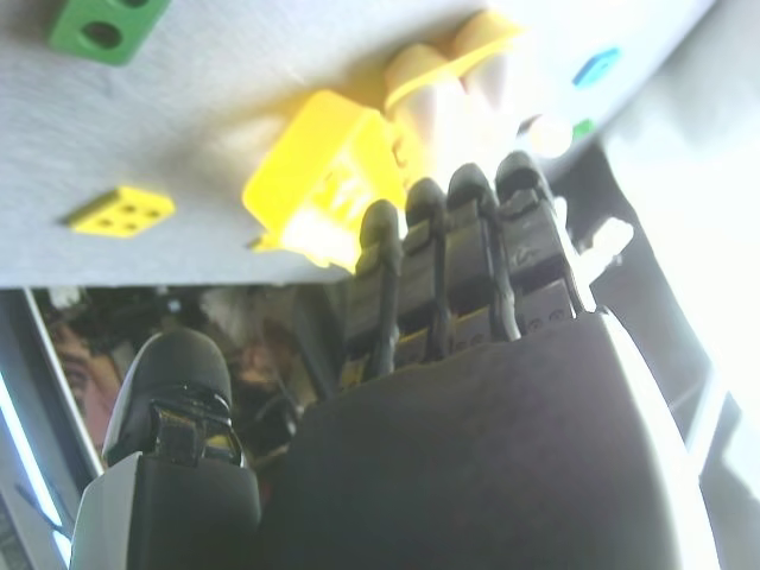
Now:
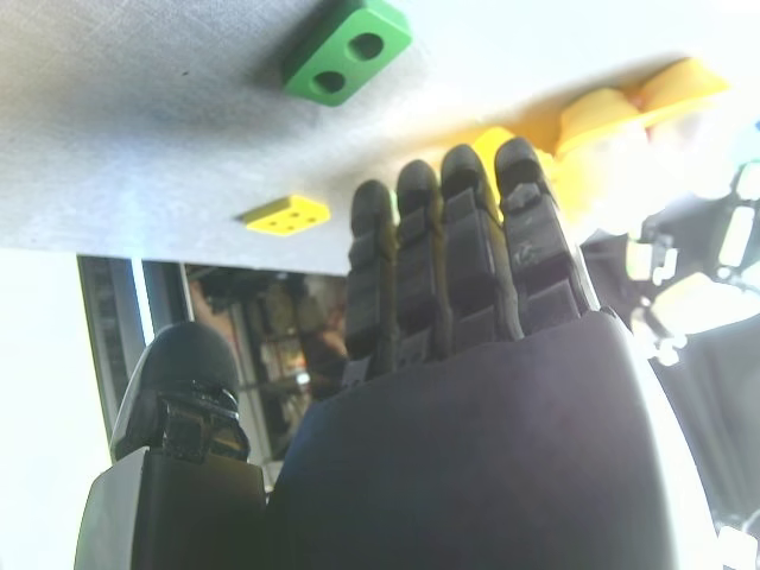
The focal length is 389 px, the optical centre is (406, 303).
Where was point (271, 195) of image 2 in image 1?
[92, 187]
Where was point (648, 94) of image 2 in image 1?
[457, 46]
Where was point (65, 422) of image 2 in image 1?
out of view
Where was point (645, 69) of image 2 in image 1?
[449, 22]
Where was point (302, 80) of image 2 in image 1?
[67, 33]
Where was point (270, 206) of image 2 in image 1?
[96, 202]
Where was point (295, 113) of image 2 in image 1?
[81, 80]
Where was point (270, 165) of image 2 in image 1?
[75, 149]
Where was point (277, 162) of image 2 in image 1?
[83, 144]
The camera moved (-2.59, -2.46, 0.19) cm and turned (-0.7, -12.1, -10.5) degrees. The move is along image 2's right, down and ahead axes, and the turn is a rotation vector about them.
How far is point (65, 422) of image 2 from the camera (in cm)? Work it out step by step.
Match in image 1: out of view, so can't triangulate
Depth ≈ 37.1 cm
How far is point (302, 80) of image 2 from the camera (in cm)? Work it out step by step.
Match in image 1: (67, 33)
Lens distortion: too large to triangulate
Depth ≈ 12.7 cm
